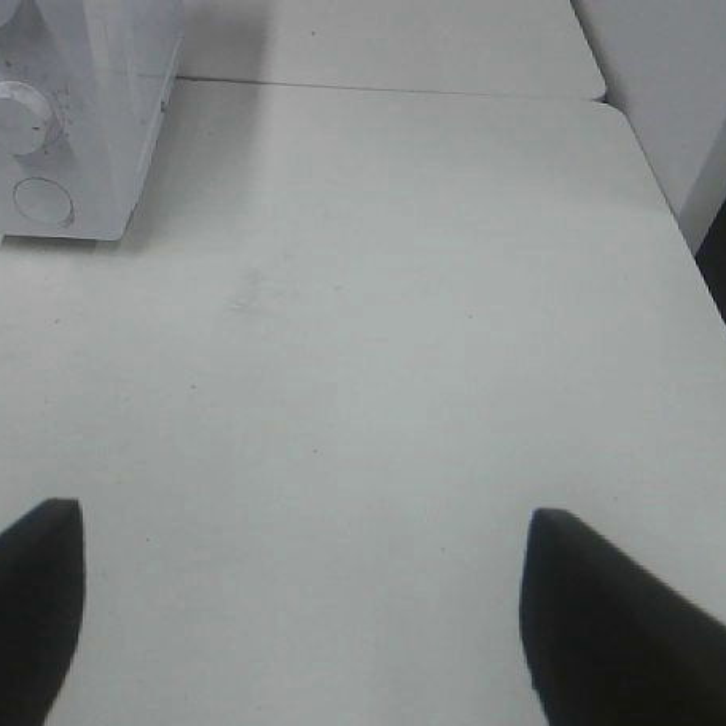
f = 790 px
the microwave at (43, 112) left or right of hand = left
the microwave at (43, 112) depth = 17.6 inches
